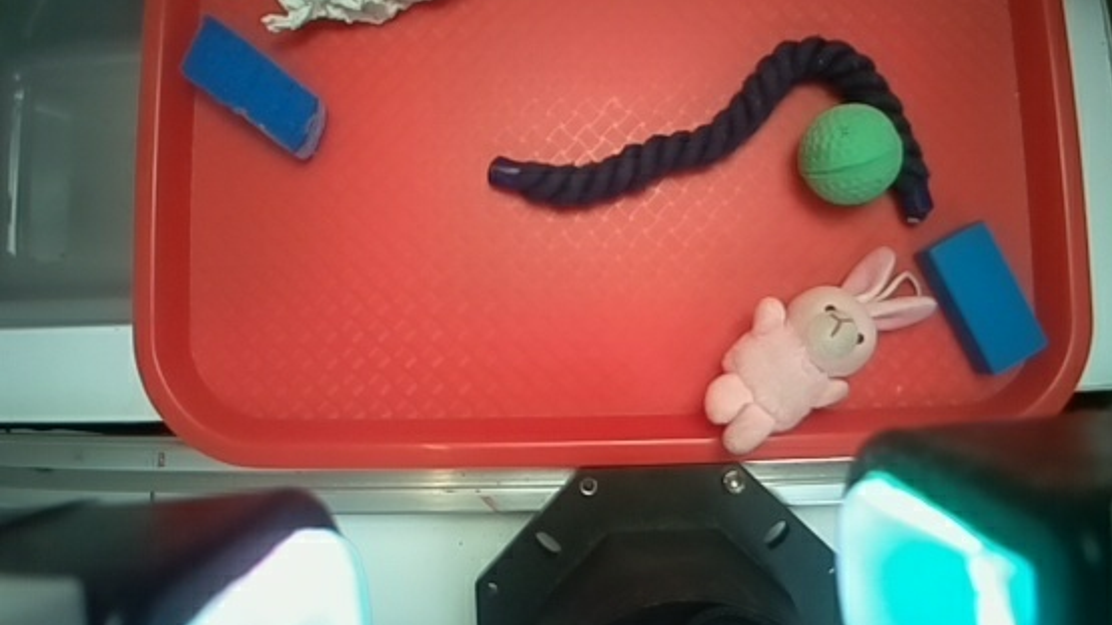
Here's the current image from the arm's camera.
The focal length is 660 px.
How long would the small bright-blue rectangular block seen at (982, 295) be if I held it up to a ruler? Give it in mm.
65 mm
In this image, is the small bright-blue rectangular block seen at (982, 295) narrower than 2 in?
Yes
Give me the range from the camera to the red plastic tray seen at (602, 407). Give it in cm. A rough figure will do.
29 cm
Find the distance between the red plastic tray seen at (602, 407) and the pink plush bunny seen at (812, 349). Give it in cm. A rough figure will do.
9 cm
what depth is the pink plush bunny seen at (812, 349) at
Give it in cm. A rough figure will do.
26 cm
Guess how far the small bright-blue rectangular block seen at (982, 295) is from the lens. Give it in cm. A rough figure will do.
28 cm
